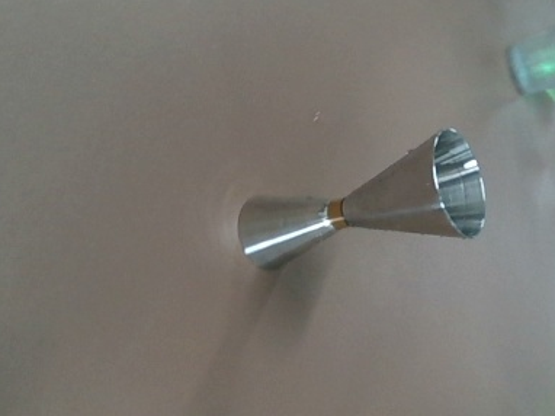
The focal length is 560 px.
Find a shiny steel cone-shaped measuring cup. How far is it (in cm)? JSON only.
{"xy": [432, 192], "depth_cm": 21.1}
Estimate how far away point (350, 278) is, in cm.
36.0
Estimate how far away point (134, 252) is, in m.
0.240
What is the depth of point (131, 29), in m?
0.261
